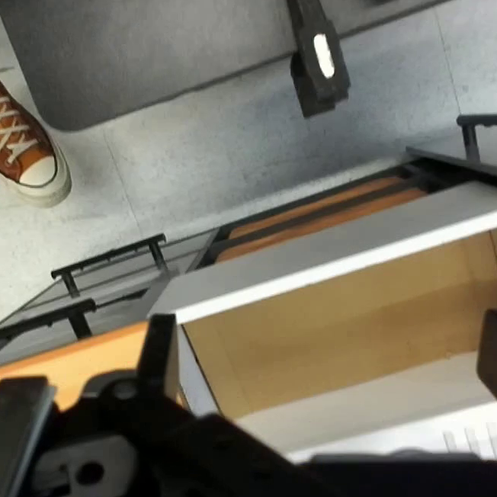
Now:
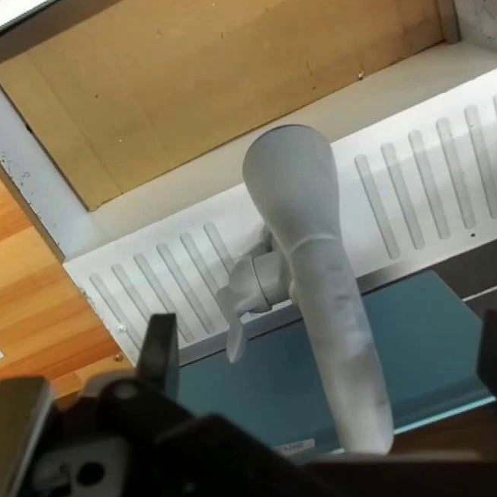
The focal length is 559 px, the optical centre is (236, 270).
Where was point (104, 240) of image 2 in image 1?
hidden
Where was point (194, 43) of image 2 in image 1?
[326, 320]
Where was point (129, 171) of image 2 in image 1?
[261, 399]
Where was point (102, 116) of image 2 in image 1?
[250, 358]
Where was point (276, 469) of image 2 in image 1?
on the gripper
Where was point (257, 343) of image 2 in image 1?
out of view
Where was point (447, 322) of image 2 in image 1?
out of view
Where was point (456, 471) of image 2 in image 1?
on the gripper
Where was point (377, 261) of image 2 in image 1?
out of view
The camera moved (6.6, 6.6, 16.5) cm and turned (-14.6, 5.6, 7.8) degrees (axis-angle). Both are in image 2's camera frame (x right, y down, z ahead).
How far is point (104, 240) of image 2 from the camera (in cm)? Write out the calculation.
In image 1: hidden, so can't triangulate
Depth ≈ 41.5 cm
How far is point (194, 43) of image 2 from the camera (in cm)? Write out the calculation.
In image 1: (326, 320)
Lens distortion: small
Without the rotation = (326, 320) rotated by (14.6, -5.6, -7.8) degrees = (267, 168)
Parallax in y = 168 − 43 = 125 px
Pixels from centre = 168 − 270 = -102 px
Depth = (focal length × move down − pixels from centre × move ahead) ÷ parallax = (559 × 6.6 − (-102) × 16.5) ÷ 125 = (3689.4 − (-1683)) ÷ 125 = 5372.4 ÷ 125 = 43.0 cm
